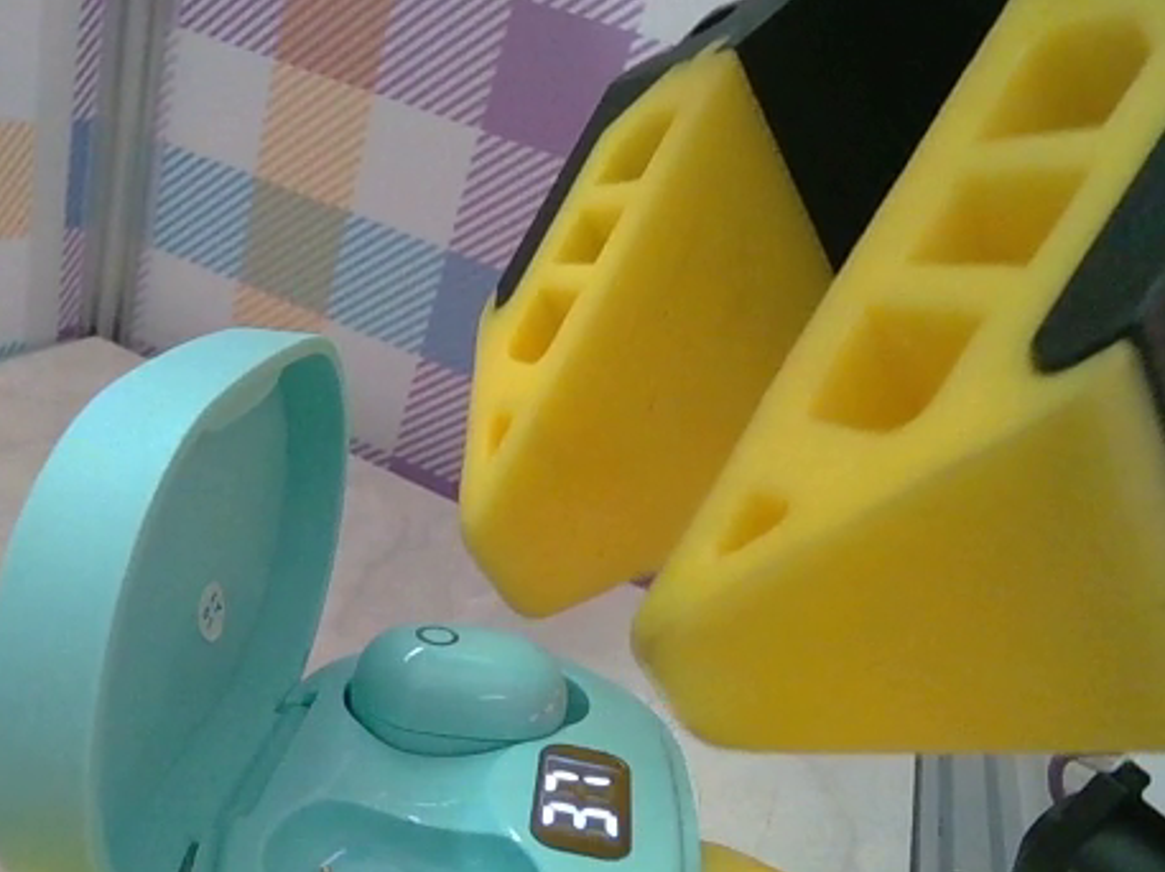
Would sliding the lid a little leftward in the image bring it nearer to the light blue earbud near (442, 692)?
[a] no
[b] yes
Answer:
[a]
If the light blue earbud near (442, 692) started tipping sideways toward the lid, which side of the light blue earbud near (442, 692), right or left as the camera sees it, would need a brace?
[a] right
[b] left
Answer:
[b]
